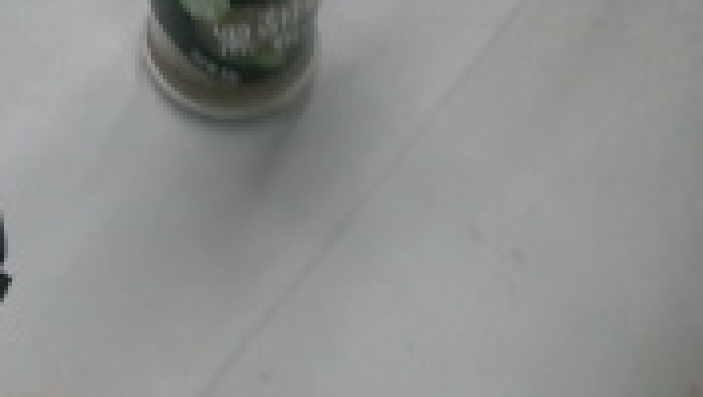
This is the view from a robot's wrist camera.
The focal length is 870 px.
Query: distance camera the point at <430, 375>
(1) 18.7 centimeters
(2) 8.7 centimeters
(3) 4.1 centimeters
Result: (1) 18.7 centimeters
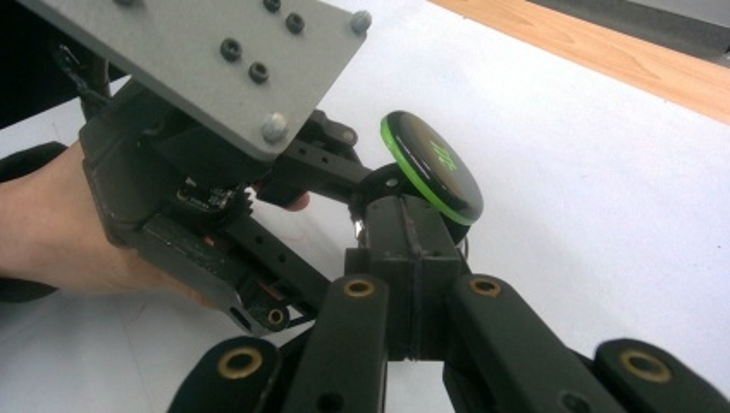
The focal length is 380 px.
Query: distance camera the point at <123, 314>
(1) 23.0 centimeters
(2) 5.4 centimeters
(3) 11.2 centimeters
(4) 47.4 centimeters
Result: (1) 23.0 centimeters
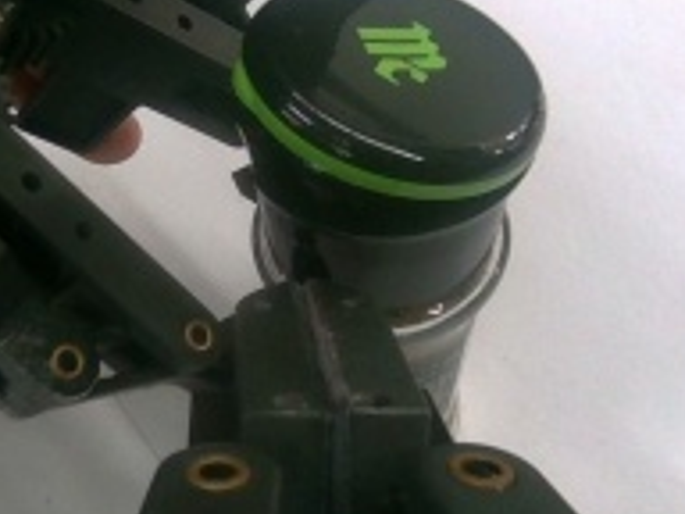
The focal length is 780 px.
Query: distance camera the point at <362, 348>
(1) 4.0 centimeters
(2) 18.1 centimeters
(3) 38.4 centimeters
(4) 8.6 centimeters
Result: (4) 8.6 centimeters
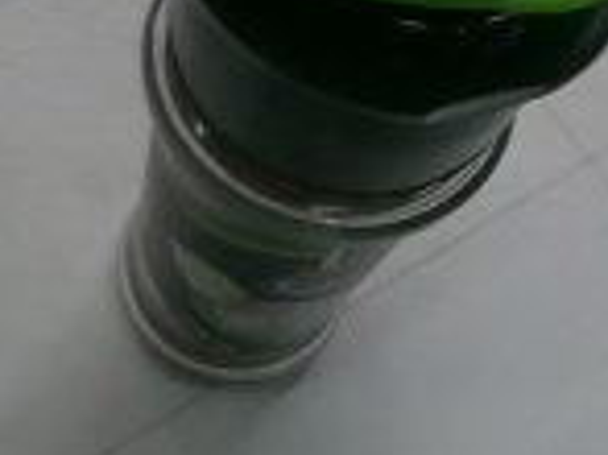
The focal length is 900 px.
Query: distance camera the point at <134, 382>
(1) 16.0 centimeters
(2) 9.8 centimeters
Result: (1) 16.0 centimeters
